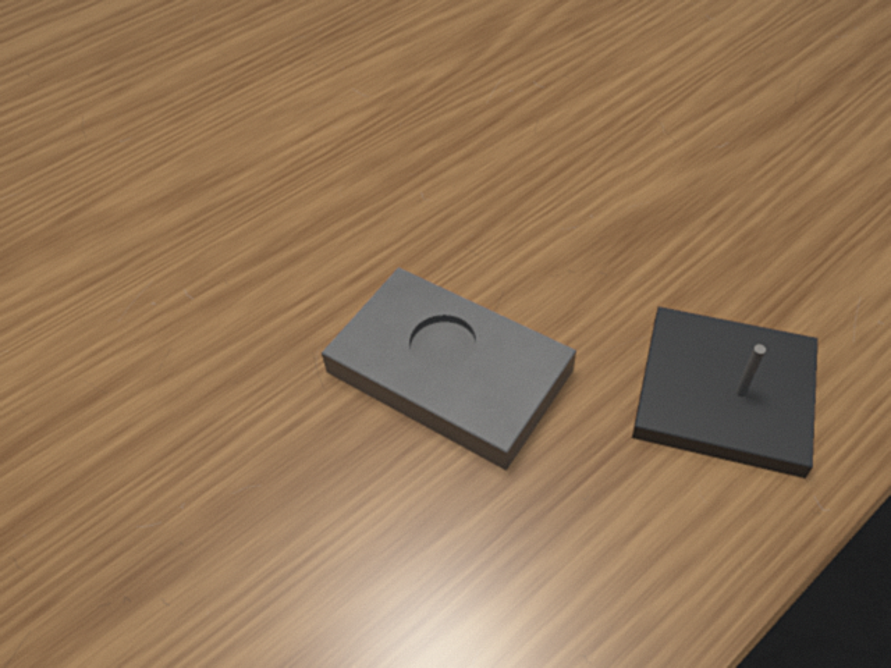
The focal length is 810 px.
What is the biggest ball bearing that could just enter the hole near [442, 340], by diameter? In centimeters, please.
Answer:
3.0 centimetres
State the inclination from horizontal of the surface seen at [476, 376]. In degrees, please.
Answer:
0°
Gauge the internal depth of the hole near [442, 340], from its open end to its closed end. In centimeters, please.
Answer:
0.5 centimetres
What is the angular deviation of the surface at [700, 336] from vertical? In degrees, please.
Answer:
90°
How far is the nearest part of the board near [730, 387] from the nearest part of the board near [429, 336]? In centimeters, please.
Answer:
3.0 centimetres
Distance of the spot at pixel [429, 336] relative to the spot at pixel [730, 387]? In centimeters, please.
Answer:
13.1 centimetres
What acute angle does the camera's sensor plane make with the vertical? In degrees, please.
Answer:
52°
